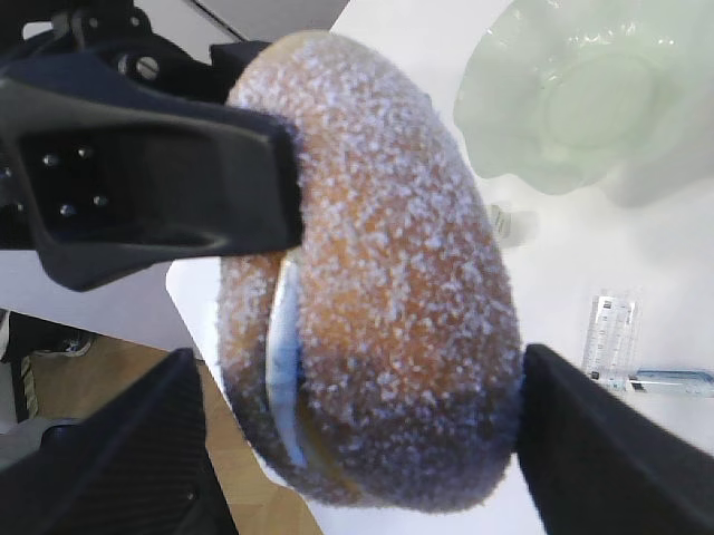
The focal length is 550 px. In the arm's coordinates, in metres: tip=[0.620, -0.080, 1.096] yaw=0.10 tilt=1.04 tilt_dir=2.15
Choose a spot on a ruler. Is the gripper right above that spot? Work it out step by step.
Ruler: at (608, 359)
Spot straight below the gripper: (660, 451)
Error right in the image ~ -0.020 m
Error up in the image ~ 0.062 m
Image right, in the arm's axes = (cos(yaw), sin(yaw)) = (cos(0.10), sin(0.10)) = (0.995, 0.100)
Image up, in the arm's axes = (-sin(yaw), cos(yaw)) = (-0.100, 0.995)
Move = error right * image right + error up * image up = -0.020 * (0.995, 0.100) + 0.062 * (-0.100, 0.995) = (-0.026, 0.060) m
New position = tip + move = (0.620, -0.080) + (-0.026, 0.060) = (0.594, -0.020) m
Length of the move = sqrt((-0.026)**2 + 0.060**2) = 0.065 m
Lined up (within 0.02 m)? 0.065 >= 0.02, so no
